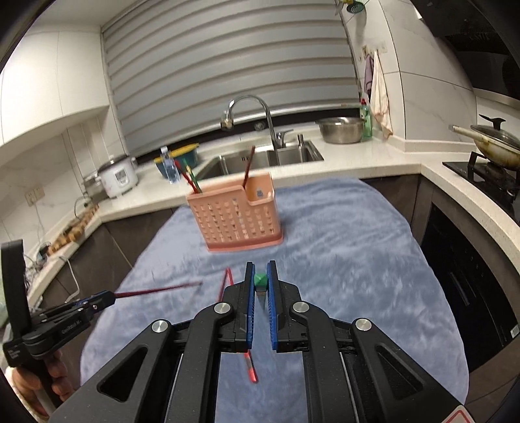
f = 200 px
[request] width of the pink basket? A rough figure will do. Reply in plain English.
[reply] The pink basket has a width of 178 mm.
[request] Which sits further from the lens, the green chopstick or the blue cloth? Reply in plain English.
[reply] Of the blue cloth and the green chopstick, the one farther from the camera is the blue cloth.
